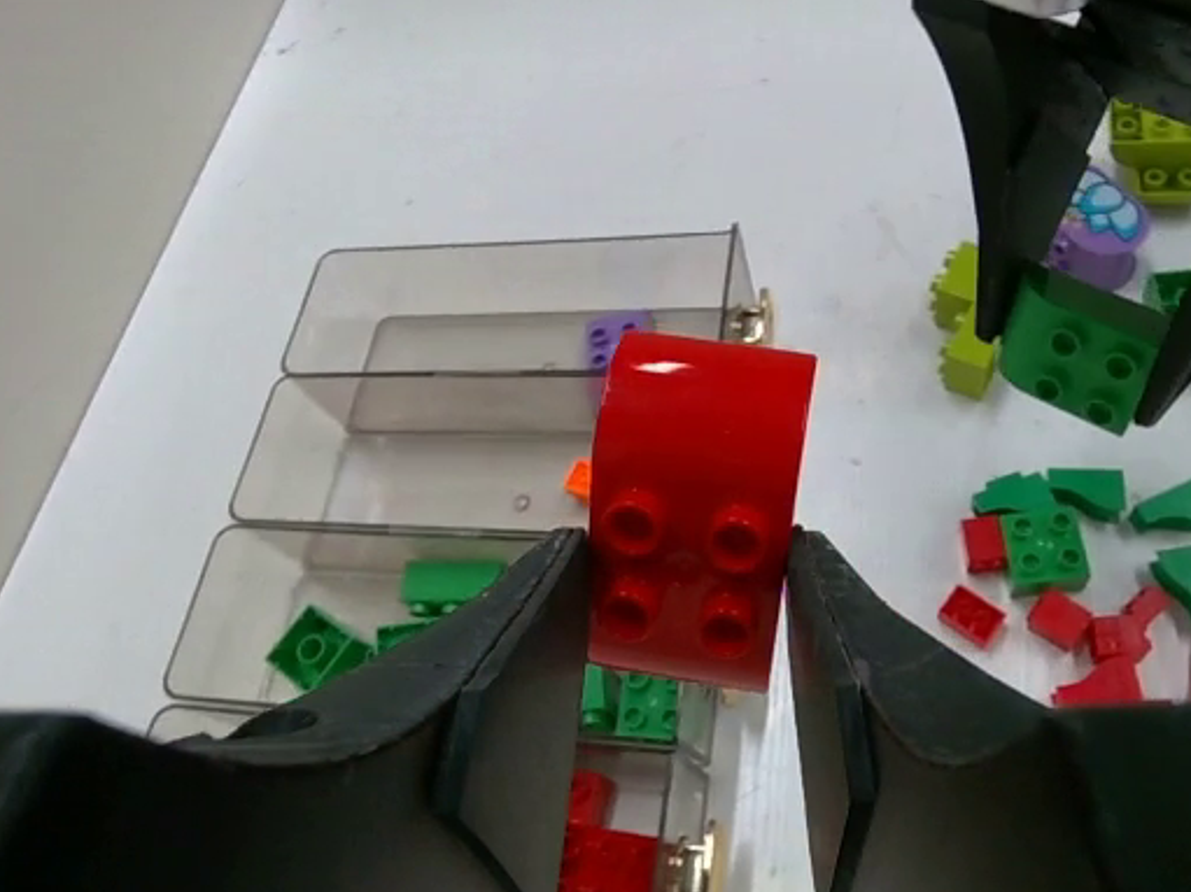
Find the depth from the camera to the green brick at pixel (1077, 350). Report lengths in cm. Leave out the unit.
25.3
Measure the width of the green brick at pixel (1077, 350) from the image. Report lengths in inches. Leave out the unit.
1.6
